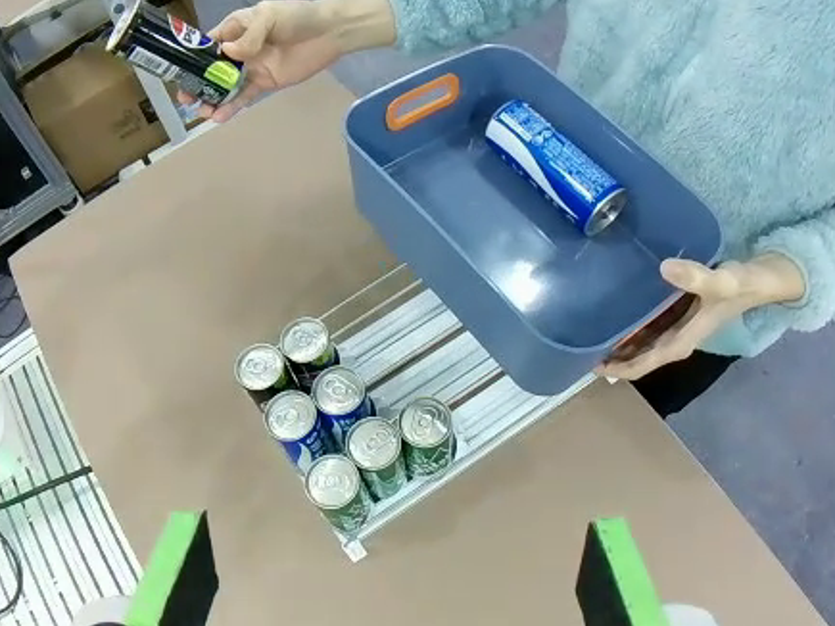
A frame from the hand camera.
A grasp on the green can at (333, 484) requires a jaw opening of about 2.0 inches.
